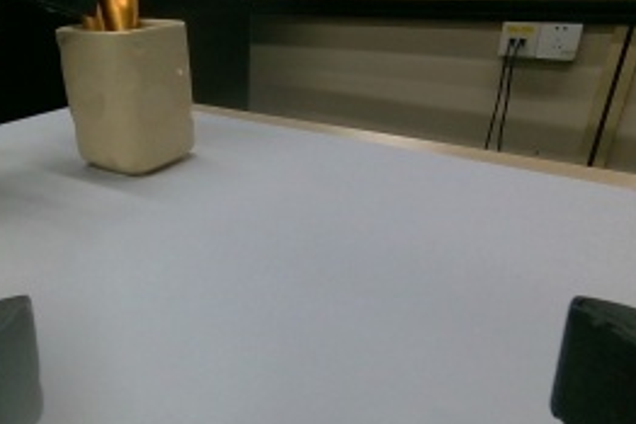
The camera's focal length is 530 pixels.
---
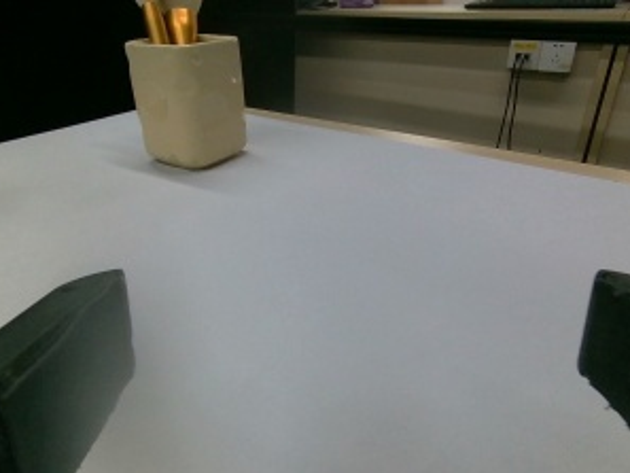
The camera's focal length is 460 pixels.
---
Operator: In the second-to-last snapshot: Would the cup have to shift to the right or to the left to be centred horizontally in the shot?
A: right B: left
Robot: A: right
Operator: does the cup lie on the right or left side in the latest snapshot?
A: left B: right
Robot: A: left
